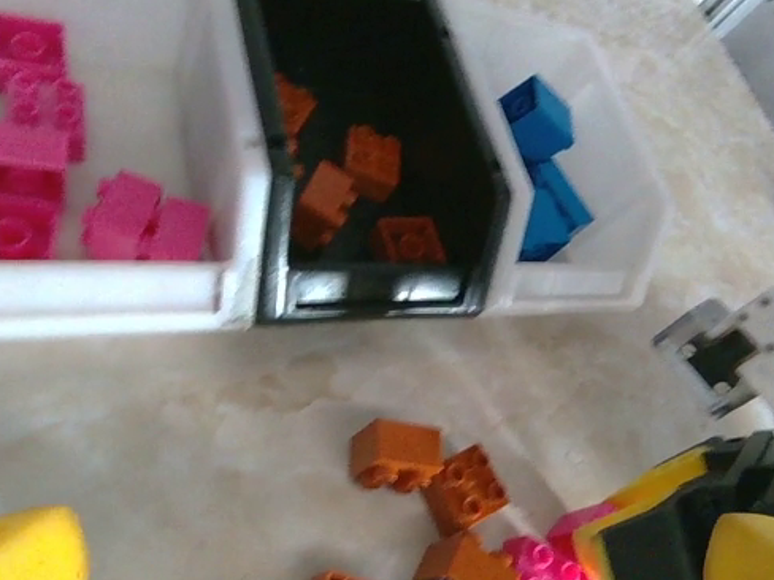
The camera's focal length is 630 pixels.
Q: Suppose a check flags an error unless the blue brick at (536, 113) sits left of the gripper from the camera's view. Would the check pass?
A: No
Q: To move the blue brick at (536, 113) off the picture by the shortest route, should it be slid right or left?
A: Right
